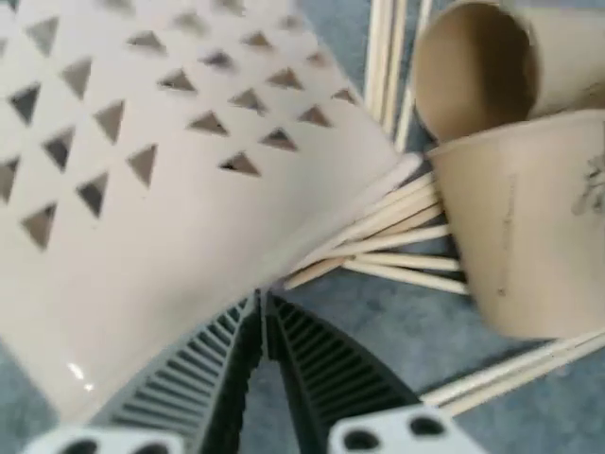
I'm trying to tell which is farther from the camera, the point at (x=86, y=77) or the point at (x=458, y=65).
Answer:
The point at (x=458, y=65)
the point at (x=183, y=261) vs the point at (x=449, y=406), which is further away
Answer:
The point at (x=449, y=406)
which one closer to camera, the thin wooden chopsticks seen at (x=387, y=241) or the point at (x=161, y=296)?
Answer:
The point at (x=161, y=296)
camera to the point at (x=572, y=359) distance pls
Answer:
20.1cm
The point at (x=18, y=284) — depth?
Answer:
14.1cm
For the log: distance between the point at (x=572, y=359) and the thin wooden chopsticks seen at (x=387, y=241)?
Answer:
11.0cm
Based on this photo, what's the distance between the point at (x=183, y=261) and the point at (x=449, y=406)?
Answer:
13.0cm
